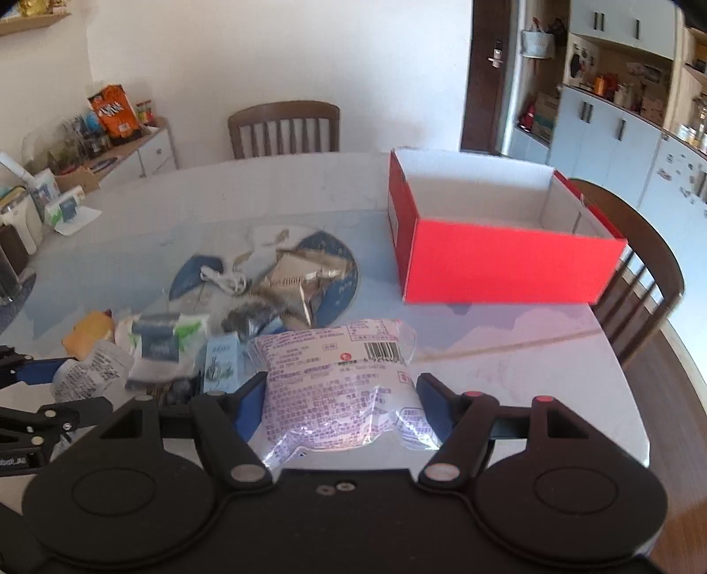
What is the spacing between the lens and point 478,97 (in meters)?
2.532

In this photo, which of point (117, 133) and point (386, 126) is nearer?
point (117, 133)

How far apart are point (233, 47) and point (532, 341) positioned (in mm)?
1374

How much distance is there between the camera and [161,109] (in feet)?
3.492

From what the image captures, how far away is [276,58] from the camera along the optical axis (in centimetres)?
101.1

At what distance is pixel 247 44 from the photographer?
0.944m

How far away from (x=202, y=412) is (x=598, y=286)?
0.452 meters

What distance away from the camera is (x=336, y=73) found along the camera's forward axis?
3.562 feet

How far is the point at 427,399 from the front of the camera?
0.119m

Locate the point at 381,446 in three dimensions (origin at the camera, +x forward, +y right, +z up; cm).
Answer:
(25.0, 2.8, -11.8)

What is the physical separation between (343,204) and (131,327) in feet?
1.263

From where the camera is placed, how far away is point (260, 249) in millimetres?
446

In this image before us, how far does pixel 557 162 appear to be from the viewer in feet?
6.719

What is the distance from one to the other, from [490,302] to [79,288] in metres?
0.598

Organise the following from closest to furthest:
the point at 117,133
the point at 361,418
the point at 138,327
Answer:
the point at 361,418
the point at 138,327
the point at 117,133

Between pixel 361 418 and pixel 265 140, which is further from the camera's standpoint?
pixel 265 140

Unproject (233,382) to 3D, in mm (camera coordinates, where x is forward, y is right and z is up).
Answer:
(258, -94, -67)

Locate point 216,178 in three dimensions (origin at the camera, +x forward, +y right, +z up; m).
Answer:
(0.641, -0.284, 0.269)

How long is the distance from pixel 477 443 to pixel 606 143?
2429mm

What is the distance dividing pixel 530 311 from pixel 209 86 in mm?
1373

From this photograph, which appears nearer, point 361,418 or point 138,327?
point 361,418

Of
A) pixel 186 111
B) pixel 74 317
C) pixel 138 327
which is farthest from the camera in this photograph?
pixel 186 111

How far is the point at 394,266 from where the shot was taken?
41.6 cm
